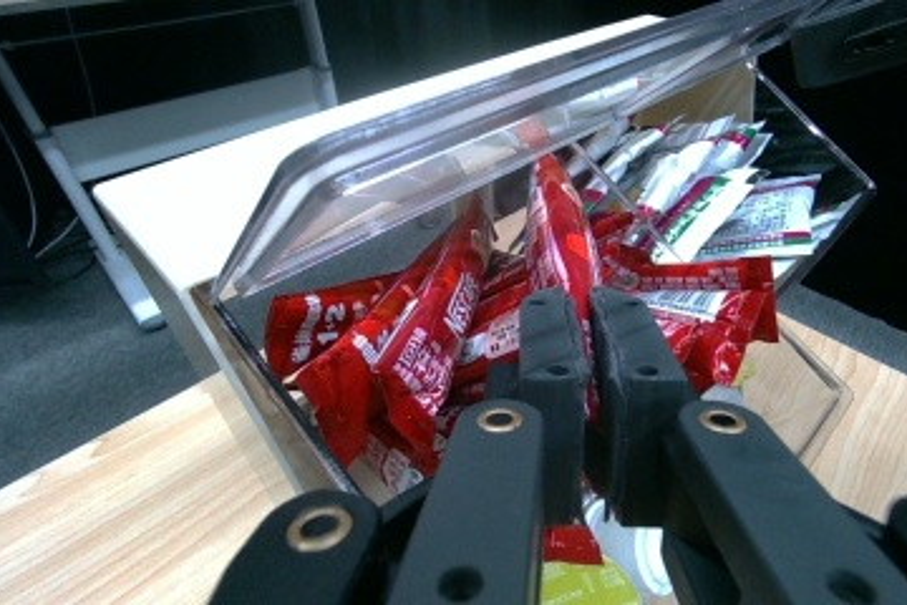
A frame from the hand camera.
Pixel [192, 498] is 0.0 cm above the table.
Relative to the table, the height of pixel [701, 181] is 21.5 cm.
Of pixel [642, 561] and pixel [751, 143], pixel [751, 143] is higher.
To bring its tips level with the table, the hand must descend 23.9 cm.
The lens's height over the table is 31.4 cm.
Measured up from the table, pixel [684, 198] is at 21.2 cm.
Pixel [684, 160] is 22.4 cm above the table.
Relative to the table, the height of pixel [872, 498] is 0.0 cm.
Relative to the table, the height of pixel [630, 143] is 22.6 cm.
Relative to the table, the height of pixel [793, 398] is 7.4 cm.
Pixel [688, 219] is 21.1 cm above the table.
